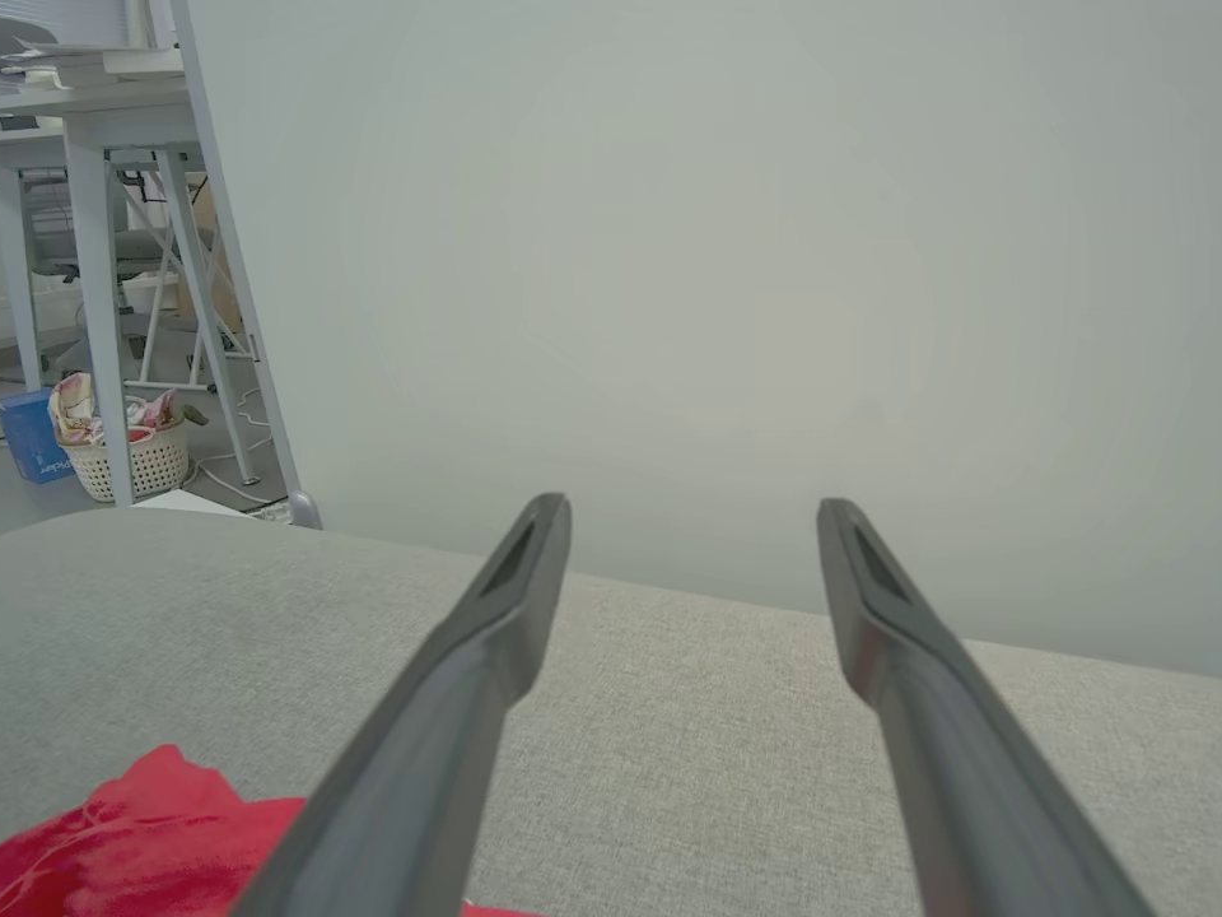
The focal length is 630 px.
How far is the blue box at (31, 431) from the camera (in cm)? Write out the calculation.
True span ≈ 22.1 cm
Endpoints: (20, 394), (46, 482)
Span in the image = sqrt((46 - 20)^2 + (482 - 394)^2) = 92 px
Distance = focal length * true span / span in the image = 630 * 22.1 / 92 = 151.3 cm
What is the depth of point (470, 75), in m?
0.55
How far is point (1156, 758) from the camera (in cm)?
30.4
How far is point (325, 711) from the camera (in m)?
0.32
